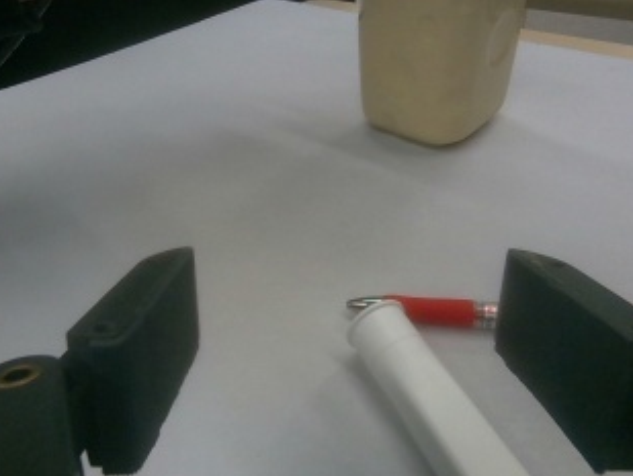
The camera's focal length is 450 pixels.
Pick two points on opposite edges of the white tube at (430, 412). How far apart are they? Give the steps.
True size ~ 2.3 cm
Opposite edges: (410, 429), (462, 389)
Size in pixels = sqrt((462 - 410)**2 + (429 - 389)**2) = 66 px
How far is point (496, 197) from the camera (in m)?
0.26
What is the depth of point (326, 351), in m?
0.19
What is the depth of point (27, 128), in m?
0.39
